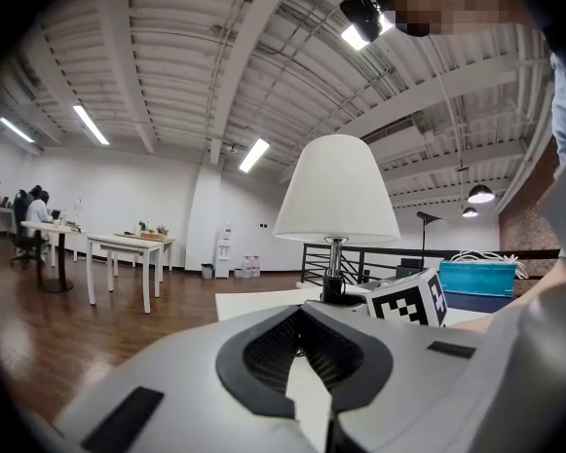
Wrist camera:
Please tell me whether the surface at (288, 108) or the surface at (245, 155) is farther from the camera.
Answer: The surface at (245, 155).
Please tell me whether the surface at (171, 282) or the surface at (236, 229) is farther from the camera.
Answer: The surface at (236, 229).
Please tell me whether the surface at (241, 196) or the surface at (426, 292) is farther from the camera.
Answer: The surface at (241, 196).
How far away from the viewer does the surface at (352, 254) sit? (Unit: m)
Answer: 4.12 metres.
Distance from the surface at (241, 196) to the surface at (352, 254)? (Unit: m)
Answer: 3.62 metres.
